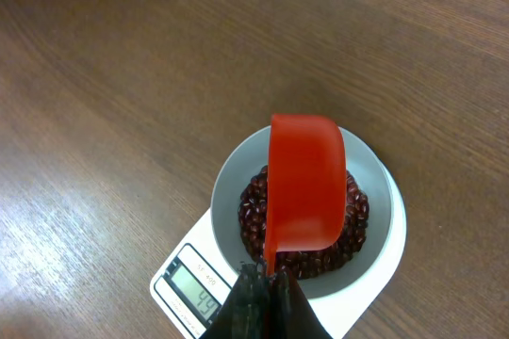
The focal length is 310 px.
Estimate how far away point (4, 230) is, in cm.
35.6
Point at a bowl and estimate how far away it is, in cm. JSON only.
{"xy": [248, 159], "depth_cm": 23.2}
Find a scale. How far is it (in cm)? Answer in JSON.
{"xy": [193, 281], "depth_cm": 26.9}
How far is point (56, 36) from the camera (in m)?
0.438
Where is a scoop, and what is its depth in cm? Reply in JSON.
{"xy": [306, 152], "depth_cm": 10.8}
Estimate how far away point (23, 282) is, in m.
0.329
